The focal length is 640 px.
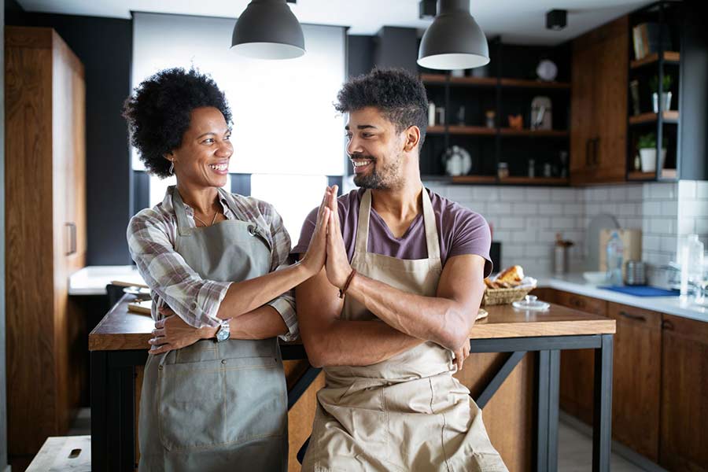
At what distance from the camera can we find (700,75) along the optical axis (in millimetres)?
4176

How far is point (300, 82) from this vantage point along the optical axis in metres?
5.02

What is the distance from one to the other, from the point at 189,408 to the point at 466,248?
0.92 metres

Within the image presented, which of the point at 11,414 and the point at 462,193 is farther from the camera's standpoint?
the point at 462,193

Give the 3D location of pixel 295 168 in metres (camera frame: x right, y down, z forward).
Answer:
(-0.46, -0.53, 5.01)

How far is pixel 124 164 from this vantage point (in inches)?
191

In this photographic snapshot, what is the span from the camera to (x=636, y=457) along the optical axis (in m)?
3.87

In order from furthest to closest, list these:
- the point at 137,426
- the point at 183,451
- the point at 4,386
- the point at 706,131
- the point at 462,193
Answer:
the point at 462,193 → the point at 706,131 → the point at 4,386 → the point at 137,426 → the point at 183,451

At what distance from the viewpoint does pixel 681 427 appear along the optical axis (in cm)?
354

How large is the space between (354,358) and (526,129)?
13.1ft

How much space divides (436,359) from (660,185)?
10.4 feet

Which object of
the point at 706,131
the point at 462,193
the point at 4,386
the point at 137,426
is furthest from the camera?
the point at 462,193

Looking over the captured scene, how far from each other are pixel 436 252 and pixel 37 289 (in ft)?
9.45

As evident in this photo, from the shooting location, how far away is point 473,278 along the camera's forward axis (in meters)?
1.89

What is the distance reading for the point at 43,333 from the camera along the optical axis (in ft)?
12.7

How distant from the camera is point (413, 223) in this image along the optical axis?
2.00m

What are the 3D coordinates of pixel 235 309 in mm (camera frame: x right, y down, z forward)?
(-316, 196, 1704)

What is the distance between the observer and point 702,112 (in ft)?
13.7

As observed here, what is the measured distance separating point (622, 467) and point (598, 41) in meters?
3.06

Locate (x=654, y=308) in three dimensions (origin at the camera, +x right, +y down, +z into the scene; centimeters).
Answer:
(174, 42, 369)

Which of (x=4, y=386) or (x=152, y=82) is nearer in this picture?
(x=152, y=82)

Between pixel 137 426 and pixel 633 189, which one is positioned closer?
pixel 137 426

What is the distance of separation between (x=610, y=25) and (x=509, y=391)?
10.7 ft
